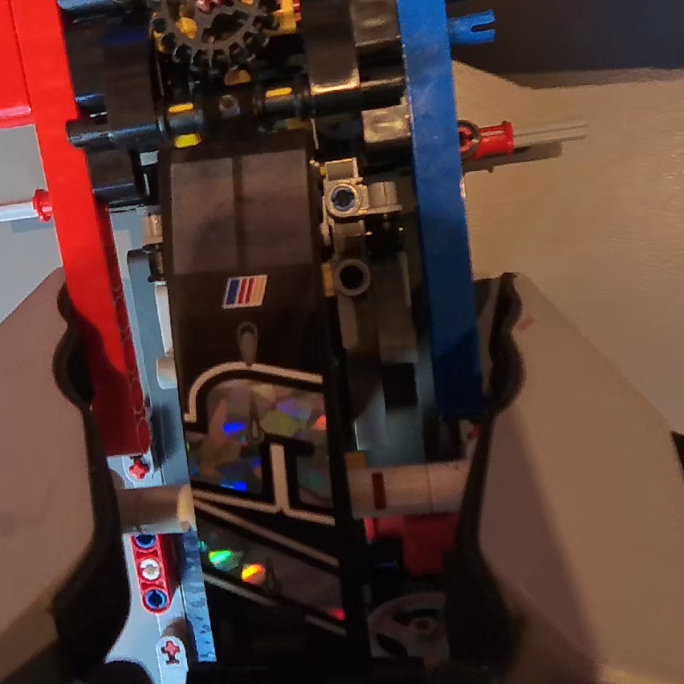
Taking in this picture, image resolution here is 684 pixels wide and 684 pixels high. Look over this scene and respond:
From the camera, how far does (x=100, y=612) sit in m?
0.071

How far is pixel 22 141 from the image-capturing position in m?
0.154

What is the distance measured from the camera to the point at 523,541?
2.98 inches

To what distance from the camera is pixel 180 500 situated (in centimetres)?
10.6
